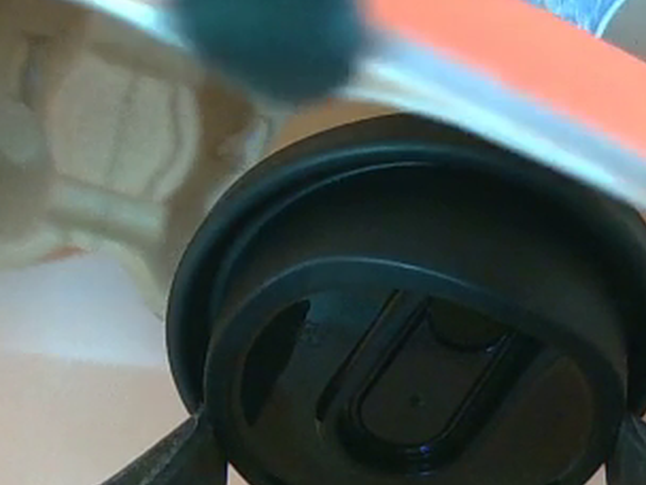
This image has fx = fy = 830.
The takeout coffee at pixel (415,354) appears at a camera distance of 0.138 meters.
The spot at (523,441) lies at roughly 0.141 meters from the camera.
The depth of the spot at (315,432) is 0.144 meters.
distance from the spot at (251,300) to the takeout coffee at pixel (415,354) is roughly 0.029 meters
